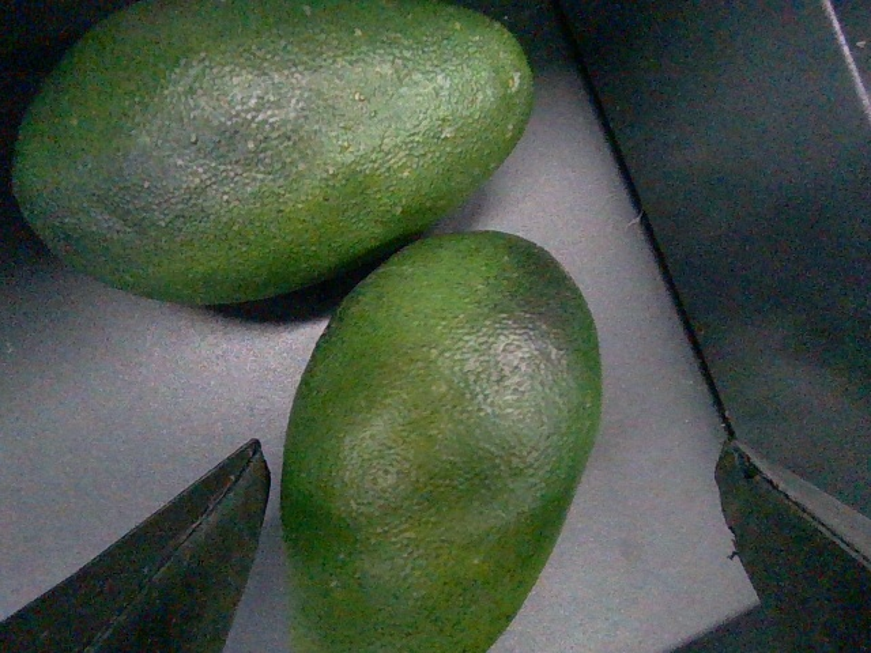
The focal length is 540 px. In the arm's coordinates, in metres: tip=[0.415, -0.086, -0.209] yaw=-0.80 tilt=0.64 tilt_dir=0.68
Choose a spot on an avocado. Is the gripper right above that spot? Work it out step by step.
Avocado: at (442, 450)
Going straight down, the gripper lands at: (479, 454)
Offset right in the picture ≈ -0.009 m
Offset up in the picture ≈ 0.003 m
Picture right, in the arm's axes = (cos(yaw), sin(yaw)) = (cos(-0.80), sin(-0.80)) = (0.697, -0.717)
Picture up, in the arm's axes = (-sin(yaw), cos(yaw)) = (0.717, 0.697)
Move = offset right × picture right + offset up × picture up = -0.009 × (0.697, -0.717) + 0.003 × (0.717, 0.697) = (-0.004, 0.009) m
Goal = tip + move = (0.415, -0.086) + (-0.004, 0.009) = (0.411, -0.077) m
Distance to move = √((-0.004)² + 0.009²) = 0.010 m
Lined up (within 0.02 m)? 0.010 < 0.02, so yes
